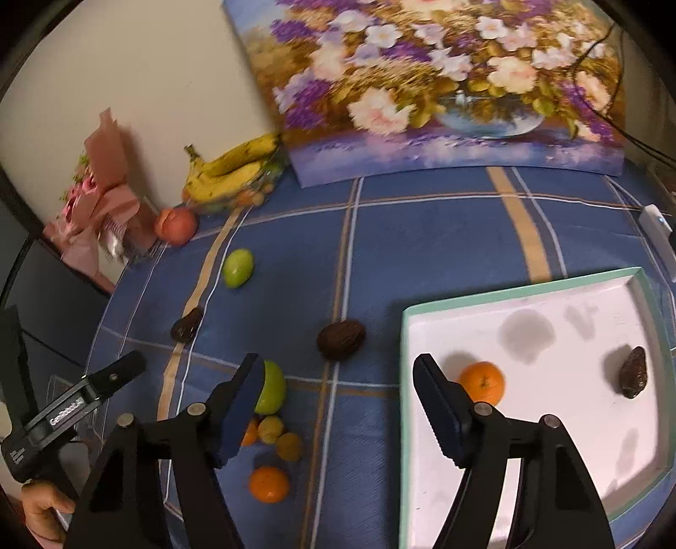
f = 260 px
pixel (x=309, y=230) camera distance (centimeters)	33
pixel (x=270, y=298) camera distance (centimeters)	29
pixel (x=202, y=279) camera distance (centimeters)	36
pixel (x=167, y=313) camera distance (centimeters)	35
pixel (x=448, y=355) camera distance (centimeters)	20
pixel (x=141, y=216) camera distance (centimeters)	42
